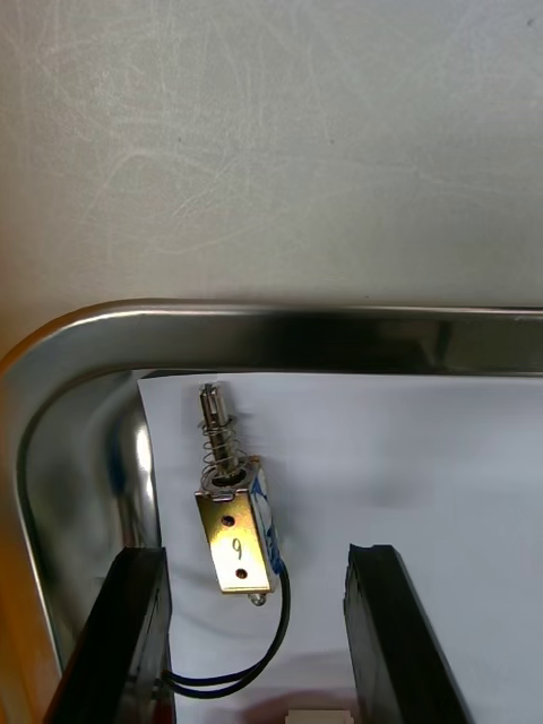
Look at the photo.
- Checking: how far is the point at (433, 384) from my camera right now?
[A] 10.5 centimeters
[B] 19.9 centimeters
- [A] 10.5 centimeters
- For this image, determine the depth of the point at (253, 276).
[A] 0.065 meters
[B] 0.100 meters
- [B] 0.100 meters
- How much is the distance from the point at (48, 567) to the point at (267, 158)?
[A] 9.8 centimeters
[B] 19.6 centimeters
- [A] 9.8 centimeters
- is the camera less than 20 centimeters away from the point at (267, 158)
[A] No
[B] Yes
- [B] Yes
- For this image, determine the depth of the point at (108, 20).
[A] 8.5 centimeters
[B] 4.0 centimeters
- [A] 8.5 centimeters
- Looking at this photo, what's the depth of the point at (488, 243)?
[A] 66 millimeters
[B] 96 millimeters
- [B] 96 millimeters
